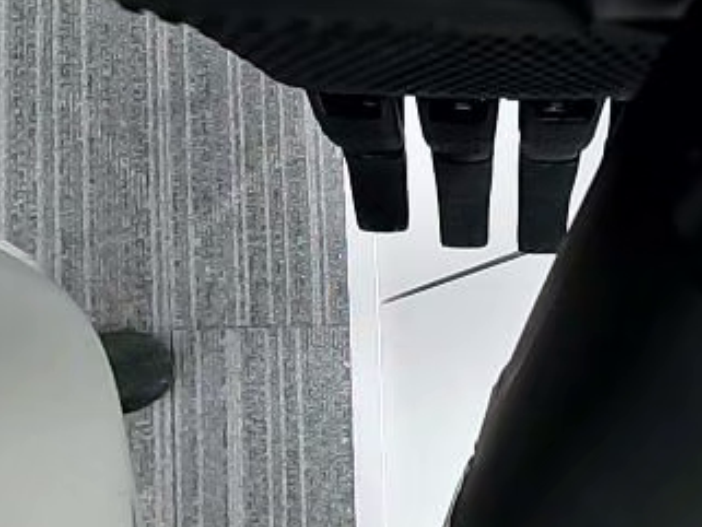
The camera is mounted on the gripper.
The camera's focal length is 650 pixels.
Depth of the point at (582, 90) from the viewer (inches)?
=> 3.2in.
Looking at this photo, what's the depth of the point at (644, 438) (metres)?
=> 0.042m.
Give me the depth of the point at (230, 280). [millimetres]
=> 620mm.
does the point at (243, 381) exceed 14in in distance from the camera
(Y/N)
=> Y.
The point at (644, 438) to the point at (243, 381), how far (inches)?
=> 23.1in.
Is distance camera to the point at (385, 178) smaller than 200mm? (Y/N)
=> Y.
